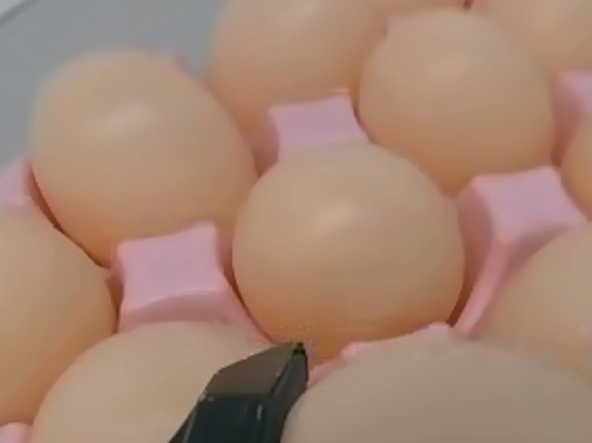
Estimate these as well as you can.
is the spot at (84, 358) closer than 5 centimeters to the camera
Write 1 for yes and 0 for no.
0
